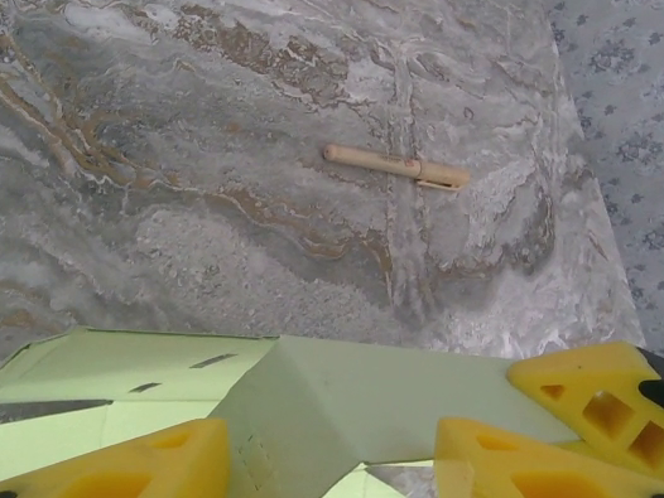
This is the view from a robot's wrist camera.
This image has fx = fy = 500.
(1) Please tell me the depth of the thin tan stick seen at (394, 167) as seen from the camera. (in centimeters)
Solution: Maybe 33.6 cm.
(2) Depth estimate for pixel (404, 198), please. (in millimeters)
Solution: 352 mm.
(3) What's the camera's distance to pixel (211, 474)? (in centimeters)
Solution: Depth: 8.0 cm.
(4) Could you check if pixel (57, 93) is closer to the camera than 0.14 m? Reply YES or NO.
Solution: NO
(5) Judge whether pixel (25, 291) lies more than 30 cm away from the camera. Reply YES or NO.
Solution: NO
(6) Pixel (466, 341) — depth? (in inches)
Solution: 14.5 in from the camera.
